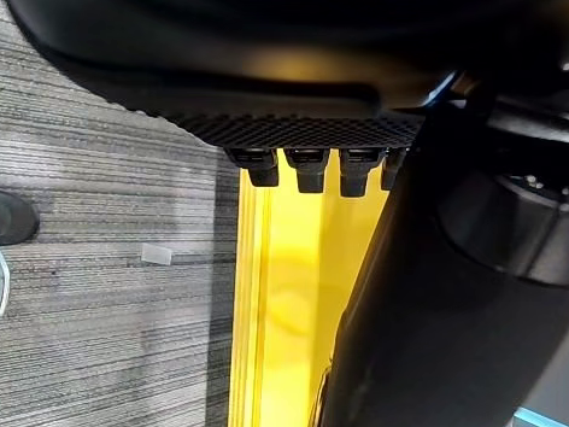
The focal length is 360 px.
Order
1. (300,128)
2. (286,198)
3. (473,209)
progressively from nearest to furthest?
1. (473,209)
2. (300,128)
3. (286,198)

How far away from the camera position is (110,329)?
1.869 ft

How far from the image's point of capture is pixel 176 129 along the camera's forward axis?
588 millimetres

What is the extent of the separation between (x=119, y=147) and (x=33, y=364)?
0.312m

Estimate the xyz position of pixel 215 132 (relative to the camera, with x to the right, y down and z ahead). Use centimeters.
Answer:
(-1.6, -1.9, 8.8)

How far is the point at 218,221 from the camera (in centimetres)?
62.7

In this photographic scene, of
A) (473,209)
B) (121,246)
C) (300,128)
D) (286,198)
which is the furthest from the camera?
(121,246)

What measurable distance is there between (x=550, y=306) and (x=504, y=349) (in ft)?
0.039

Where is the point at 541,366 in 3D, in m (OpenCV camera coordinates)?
(0.049, 0.029, 0.063)

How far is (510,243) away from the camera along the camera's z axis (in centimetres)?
5.5

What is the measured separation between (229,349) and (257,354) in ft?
0.733

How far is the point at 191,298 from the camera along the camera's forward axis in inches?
24.28

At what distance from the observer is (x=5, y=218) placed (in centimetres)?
49.3

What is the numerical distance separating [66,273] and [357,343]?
0.561 m

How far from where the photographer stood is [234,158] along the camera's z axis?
0.493ft

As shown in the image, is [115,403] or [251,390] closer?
[251,390]

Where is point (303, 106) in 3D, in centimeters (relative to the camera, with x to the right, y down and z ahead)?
(0.3, -1.8, 6.2)

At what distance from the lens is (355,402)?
7.7cm

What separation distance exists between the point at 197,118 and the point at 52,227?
0.540 metres

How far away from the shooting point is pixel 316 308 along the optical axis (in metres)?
0.484

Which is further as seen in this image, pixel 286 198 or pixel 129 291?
pixel 129 291

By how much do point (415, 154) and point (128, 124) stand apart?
0.569m

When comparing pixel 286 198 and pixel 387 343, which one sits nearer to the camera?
pixel 387 343
